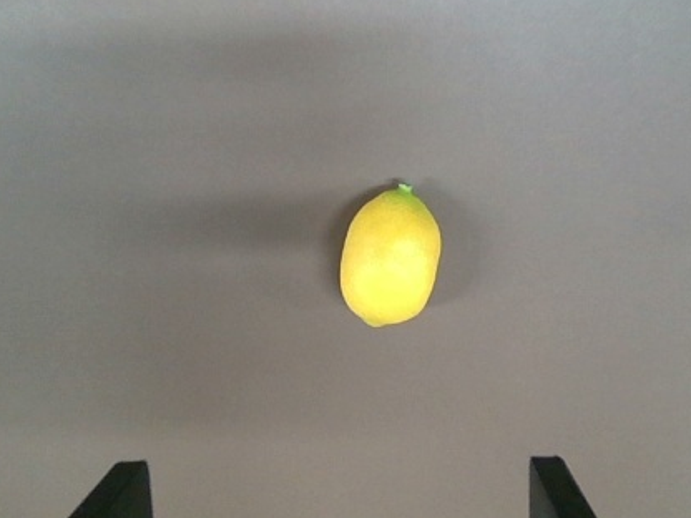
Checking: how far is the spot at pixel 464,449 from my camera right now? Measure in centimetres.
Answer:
Looks like 49.6 centimetres.
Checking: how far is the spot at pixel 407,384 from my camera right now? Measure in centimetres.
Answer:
Looks like 47.9 centimetres.
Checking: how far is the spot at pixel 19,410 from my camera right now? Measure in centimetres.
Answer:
Looks like 51.9 centimetres.
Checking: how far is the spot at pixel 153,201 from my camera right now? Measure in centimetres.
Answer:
Looks like 44.2 centimetres.
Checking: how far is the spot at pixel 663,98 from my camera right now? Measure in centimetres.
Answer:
Looks like 38.4 centimetres.
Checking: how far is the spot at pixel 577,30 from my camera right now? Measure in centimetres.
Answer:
Looks like 37.4 centimetres.
